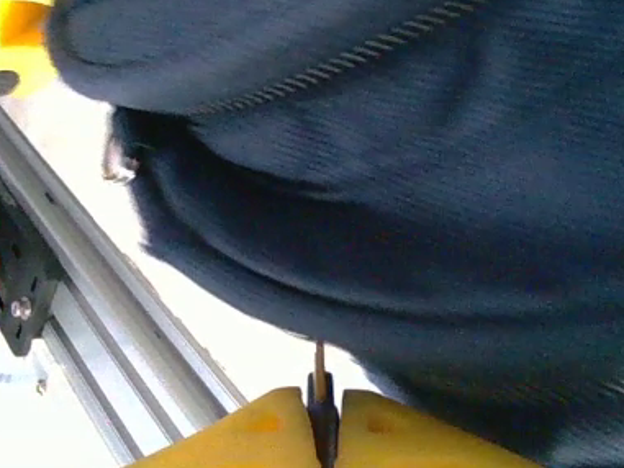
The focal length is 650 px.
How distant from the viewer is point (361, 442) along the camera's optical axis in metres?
0.076

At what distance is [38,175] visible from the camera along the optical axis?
1.373 feet

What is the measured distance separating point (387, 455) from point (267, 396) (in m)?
0.022

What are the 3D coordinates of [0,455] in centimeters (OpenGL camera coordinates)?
(-20.7, -14.7, -43.9)

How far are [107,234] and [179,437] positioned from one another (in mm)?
118

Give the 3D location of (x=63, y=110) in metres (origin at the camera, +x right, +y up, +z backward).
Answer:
(-0.154, 0.076, -0.393)

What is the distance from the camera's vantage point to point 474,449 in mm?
74

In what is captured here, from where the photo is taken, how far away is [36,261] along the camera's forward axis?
393 millimetres

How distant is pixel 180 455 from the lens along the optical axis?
0.074 meters

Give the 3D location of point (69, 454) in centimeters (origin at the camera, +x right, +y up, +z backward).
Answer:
(-13.7, -12.4, -37.4)

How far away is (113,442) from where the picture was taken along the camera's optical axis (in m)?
0.343

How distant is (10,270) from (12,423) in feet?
0.327

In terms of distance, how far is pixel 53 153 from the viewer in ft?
1.312

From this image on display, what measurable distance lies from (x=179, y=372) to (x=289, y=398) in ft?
0.756

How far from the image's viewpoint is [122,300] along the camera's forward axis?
343mm

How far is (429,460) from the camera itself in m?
0.073
